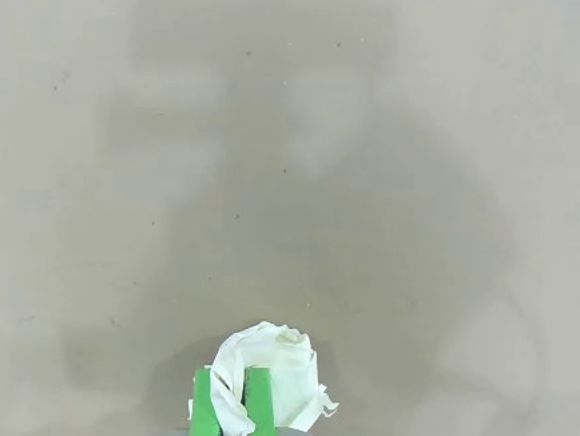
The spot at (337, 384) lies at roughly 15.7 cm from the camera.
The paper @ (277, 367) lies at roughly 13.6 cm from the camera.
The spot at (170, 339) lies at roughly 15.3 cm from the camera.
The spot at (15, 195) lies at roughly 14.0 cm from the camera.
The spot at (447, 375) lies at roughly 15.7 cm from the camera.
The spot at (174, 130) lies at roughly 13.7 cm from the camera.
